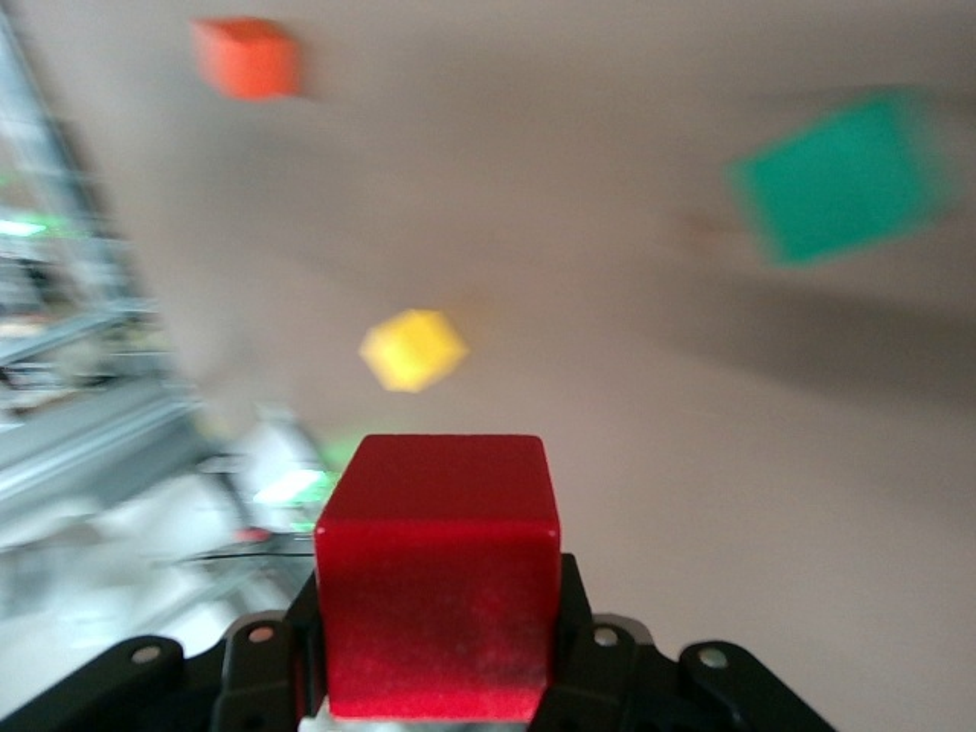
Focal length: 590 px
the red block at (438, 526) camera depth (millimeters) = 122
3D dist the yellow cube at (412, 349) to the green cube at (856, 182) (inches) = 15
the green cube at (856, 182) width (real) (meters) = 0.05
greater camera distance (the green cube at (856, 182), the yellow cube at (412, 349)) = yellow cube
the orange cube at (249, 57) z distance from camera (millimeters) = 507
